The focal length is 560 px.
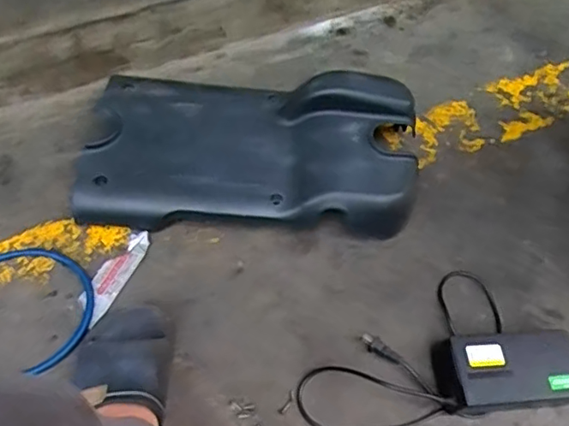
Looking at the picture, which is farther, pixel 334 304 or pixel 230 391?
pixel 334 304

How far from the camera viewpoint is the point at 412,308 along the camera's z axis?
2.504 ft

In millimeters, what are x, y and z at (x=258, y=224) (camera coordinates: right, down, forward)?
(-38, 17, 811)

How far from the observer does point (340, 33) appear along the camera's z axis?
100.4 cm

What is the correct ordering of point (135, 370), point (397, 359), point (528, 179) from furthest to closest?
1. point (528, 179)
2. point (397, 359)
3. point (135, 370)

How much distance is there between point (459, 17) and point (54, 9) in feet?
2.317

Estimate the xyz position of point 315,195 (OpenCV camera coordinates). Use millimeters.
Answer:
(43, -24, 761)

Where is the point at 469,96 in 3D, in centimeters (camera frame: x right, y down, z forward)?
(31.4, -19.9, 94.4)

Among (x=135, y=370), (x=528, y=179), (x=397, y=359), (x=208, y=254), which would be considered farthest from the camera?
(x=528, y=179)

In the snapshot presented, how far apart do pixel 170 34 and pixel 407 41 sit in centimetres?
41.5

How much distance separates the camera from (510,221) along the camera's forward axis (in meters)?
0.835

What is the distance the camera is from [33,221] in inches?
32.22

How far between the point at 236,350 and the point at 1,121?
20.20 inches

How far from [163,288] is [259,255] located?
14.1cm

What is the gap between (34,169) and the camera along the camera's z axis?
33.09 inches

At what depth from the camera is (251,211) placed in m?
0.774

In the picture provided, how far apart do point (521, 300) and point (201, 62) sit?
0.626m

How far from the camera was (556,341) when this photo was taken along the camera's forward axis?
27.28 inches

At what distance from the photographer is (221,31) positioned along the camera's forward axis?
913 mm

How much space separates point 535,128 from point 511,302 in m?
0.328

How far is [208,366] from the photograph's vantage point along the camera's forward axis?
70.7cm

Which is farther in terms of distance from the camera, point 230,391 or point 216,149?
point 216,149

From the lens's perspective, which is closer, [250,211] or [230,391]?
[230,391]
